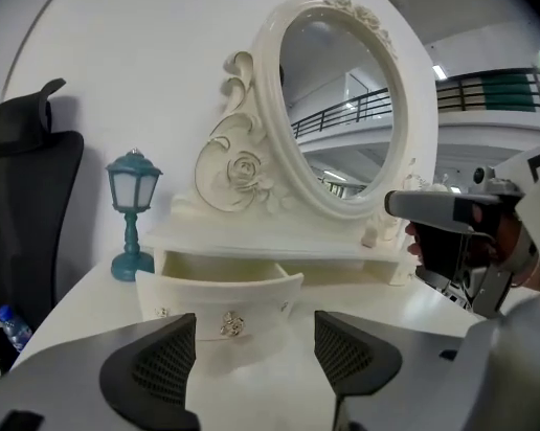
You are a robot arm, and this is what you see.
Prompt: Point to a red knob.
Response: can't see any red knob

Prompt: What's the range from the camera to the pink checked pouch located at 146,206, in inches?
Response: not found

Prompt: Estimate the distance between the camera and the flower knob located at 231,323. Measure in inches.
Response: 5.3 inches

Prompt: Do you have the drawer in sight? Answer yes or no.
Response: yes

